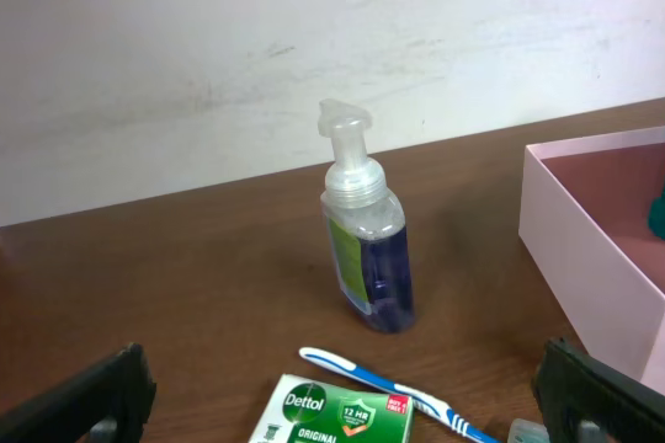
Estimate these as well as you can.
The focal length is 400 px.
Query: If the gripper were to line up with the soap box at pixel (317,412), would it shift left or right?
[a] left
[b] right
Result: [a] left
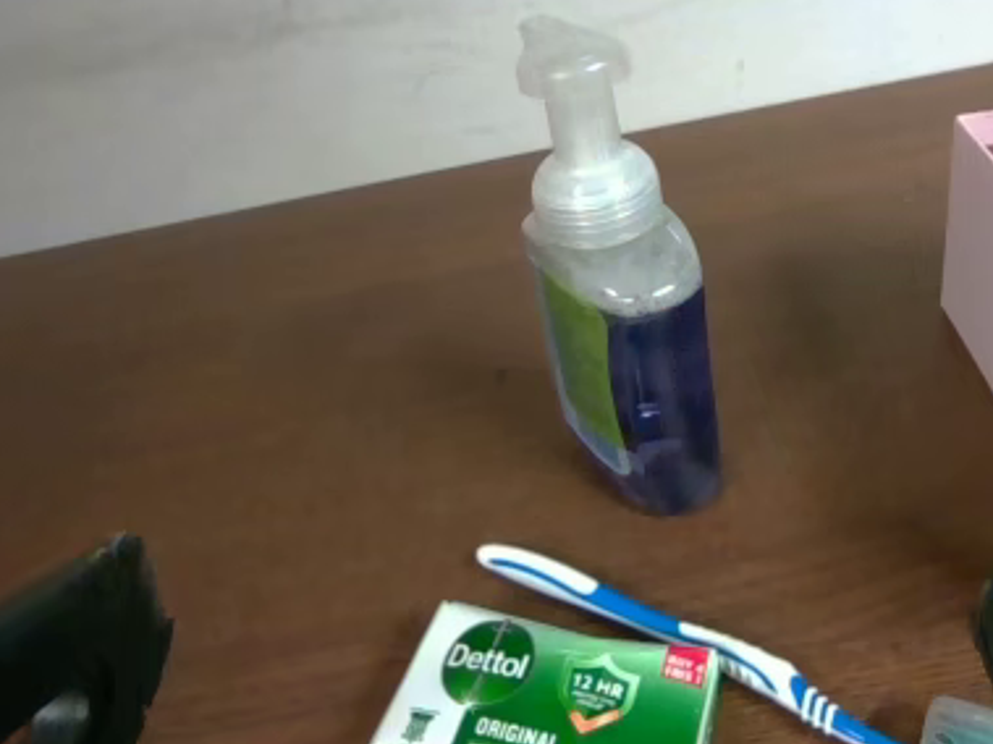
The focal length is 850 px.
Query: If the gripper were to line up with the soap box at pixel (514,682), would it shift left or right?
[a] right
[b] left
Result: [b] left
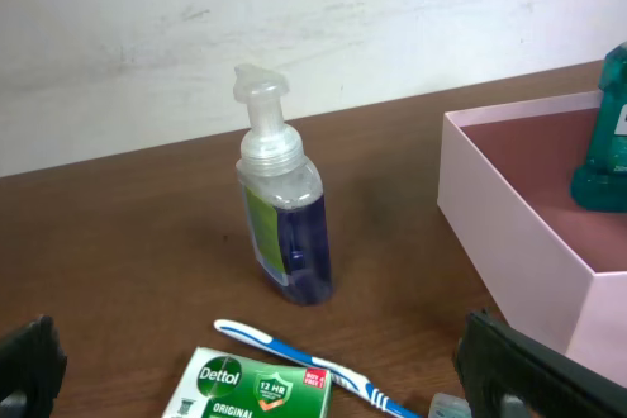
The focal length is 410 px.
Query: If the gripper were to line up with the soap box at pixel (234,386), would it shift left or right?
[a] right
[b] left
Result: [b] left
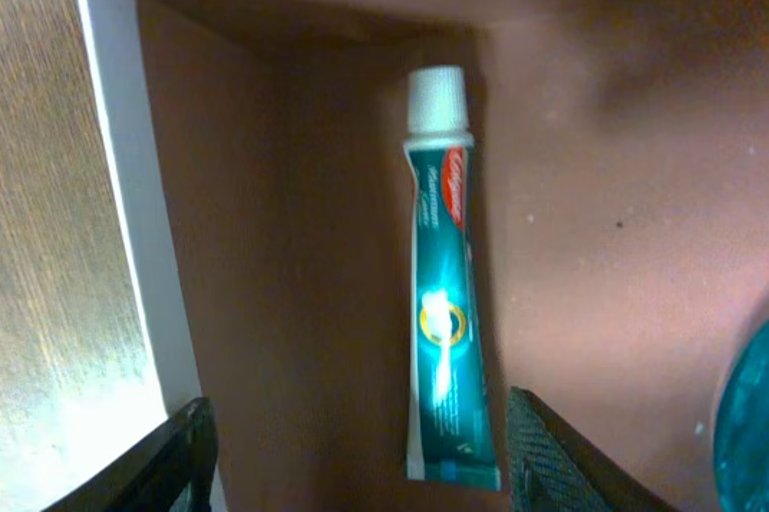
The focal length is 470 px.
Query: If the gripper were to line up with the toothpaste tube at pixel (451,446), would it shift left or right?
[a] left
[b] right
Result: [b] right
